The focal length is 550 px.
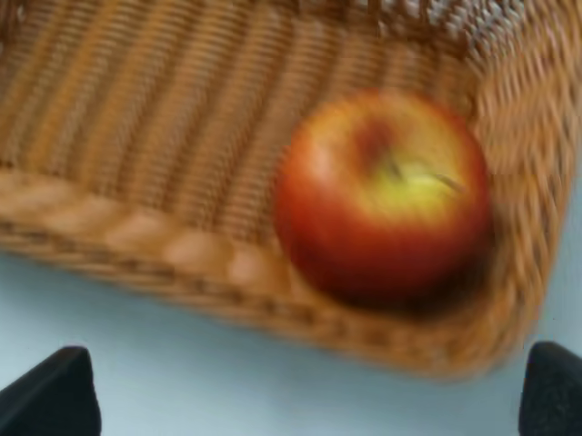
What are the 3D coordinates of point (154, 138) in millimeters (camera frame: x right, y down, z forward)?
(-66, -38, 265)

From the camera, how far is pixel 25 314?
25.1cm

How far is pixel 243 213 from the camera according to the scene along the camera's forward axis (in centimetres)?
25.8

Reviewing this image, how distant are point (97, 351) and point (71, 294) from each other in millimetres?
29

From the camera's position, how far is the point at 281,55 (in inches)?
10.87

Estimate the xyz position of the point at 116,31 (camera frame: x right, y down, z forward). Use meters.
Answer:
(-0.087, -0.093, 0.277)

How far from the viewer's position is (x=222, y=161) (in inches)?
10.37

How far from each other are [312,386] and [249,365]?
3.0cm

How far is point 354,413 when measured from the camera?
0.251 metres

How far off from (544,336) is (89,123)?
0.235 metres

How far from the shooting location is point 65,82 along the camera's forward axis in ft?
0.890

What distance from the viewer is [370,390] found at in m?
0.253

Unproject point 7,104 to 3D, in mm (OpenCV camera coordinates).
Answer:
(-137, -55, 269)

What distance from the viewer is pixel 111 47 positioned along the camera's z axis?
27.5cm

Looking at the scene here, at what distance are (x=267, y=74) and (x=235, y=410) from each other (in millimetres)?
159

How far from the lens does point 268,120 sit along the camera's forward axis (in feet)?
0.881

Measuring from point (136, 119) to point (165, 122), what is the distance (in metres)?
0.013

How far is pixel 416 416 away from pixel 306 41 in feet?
0.614
